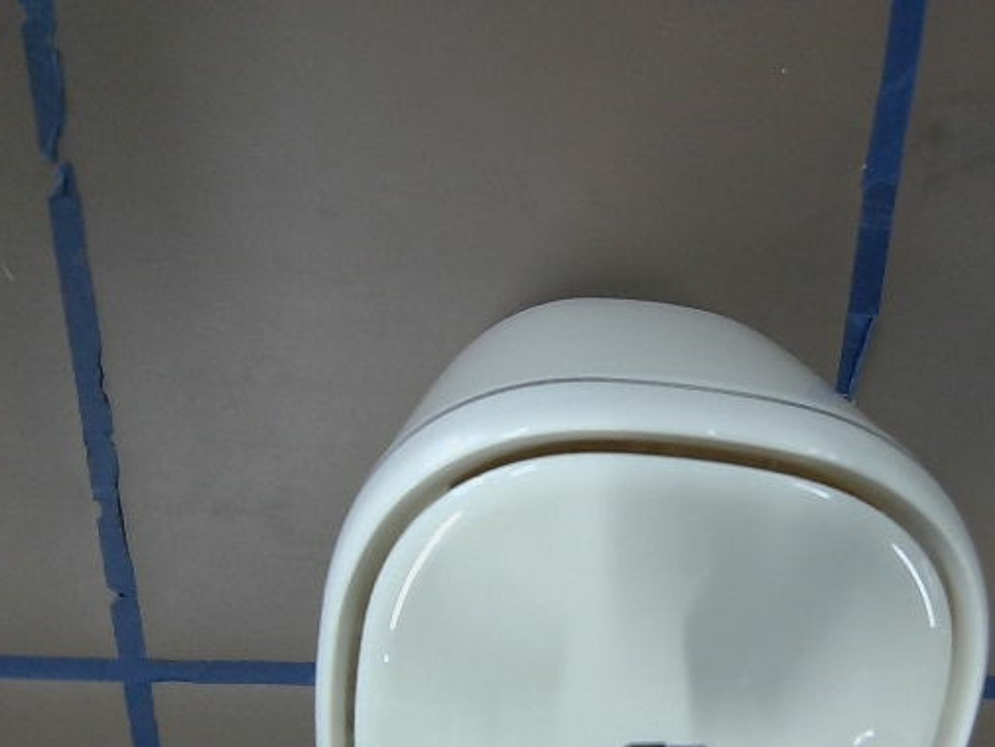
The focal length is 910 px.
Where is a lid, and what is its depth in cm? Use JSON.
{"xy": [580, 606], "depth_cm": 16.3}
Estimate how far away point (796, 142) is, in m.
0.266
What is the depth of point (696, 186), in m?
0.270
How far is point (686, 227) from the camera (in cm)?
27.4
